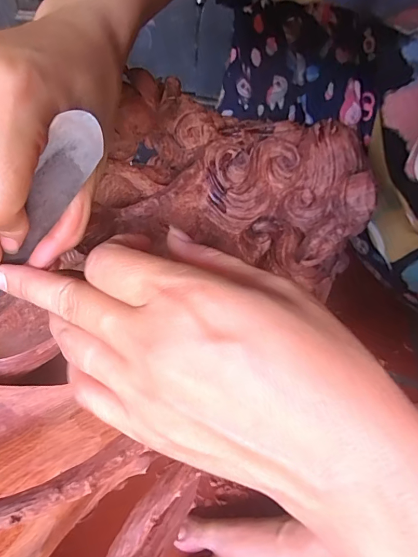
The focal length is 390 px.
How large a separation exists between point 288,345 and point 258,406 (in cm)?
2.1

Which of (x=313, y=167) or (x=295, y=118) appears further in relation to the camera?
(x=295, y=118)

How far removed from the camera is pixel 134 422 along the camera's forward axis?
141 millimetres

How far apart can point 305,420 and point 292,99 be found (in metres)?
0.428

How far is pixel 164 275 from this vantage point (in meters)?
0.133

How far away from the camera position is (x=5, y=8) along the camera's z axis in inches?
31.69

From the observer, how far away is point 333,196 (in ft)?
1.088

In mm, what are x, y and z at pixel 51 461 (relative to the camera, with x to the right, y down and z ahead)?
(-78, 89, 170)

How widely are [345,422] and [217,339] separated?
44mm

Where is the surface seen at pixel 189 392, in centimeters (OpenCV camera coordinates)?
(-0.9, 3.7, 12.7)

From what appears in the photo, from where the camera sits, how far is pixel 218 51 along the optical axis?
2.436 feet

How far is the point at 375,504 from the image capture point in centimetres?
12.6

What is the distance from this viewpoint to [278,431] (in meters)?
0.128

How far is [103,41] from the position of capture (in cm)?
16.1

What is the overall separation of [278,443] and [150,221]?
17.6 cm

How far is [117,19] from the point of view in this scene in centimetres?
18.0

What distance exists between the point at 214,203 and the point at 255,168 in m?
0.050

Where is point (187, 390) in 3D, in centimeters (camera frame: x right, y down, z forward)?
(-1.0, 3.7, 12.7)

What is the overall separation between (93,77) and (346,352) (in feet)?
0.452
